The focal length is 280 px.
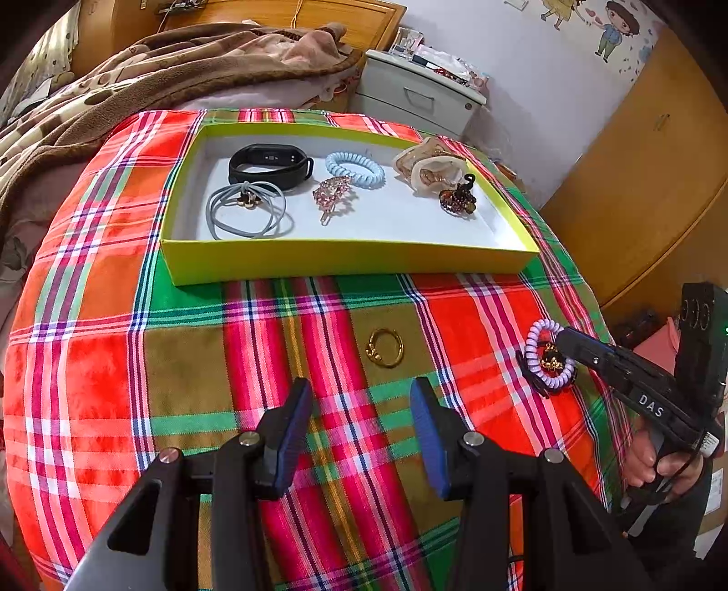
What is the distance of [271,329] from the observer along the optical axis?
0.435ft

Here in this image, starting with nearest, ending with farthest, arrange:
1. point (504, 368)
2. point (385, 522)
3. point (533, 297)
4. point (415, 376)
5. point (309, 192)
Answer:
point (385, 522) → point (415, 376) → point (504, 368) → point (309, 192) → point (533, 297)

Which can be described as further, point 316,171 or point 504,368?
point 316,171

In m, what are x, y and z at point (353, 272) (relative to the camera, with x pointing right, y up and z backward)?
(-0.004, 0.023, -0.164)

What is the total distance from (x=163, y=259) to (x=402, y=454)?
0.17 m

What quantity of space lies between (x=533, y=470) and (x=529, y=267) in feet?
0.77

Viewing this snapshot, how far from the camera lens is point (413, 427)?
13.0 cm

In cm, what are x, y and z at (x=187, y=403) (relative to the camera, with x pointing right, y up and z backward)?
(-7.7, -4.0, -10.3)

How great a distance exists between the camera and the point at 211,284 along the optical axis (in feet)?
0.45

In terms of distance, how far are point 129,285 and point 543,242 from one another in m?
0.41

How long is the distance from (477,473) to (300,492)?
0.08 meters

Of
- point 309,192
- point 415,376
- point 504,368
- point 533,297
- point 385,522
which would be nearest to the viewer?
point 385,522

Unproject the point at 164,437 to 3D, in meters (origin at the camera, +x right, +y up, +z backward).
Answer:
(-0.085, -0.054, -0.091)

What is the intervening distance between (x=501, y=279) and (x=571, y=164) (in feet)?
4.50

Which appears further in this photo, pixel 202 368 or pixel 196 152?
pixel 196 152

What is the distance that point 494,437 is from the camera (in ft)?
0.45

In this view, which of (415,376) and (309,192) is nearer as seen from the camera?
(415,376)

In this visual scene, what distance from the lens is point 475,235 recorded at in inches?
9.30

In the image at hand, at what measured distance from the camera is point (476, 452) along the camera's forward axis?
70 millimetres

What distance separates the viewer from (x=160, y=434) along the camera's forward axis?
9.1 cm

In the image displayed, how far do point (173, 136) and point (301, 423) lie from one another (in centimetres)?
28.2

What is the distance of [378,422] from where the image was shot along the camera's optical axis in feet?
0.41

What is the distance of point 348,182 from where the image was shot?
214 millimetres
